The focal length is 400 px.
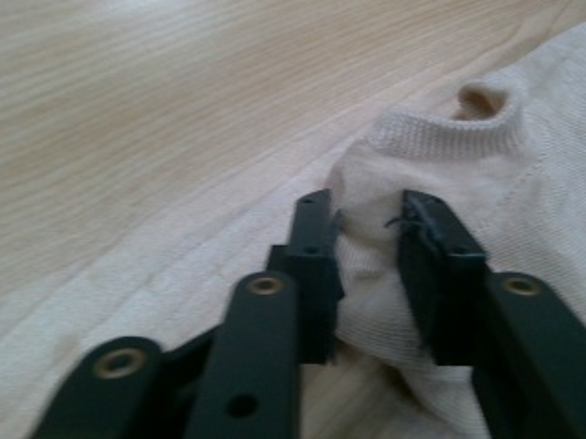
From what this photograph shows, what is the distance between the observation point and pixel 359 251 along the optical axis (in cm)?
9.6

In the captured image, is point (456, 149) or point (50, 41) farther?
point (50, 41)

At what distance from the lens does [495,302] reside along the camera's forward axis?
0.209ft

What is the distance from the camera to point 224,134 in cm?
12.0

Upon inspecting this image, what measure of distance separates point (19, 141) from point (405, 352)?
114 millimetres

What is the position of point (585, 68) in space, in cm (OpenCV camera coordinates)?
(8.5, -4.4, 10.8)

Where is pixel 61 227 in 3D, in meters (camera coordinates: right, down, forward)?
(-0.059, 0.002, 0.107)

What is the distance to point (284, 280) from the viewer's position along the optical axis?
7.2 centimetres

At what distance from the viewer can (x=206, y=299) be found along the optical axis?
0.10 meters

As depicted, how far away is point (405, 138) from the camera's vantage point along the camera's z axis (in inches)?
3.95

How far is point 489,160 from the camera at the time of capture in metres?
0.10

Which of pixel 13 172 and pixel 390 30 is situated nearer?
pixel 13 172

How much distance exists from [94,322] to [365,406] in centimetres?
7.0

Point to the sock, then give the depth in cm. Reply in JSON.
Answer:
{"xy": [563, 192], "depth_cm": 9.5}

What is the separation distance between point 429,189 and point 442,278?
3.3cm

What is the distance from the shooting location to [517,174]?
0.10 m

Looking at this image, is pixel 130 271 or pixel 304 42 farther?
pixel 304 42

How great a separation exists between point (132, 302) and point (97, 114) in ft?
0.18
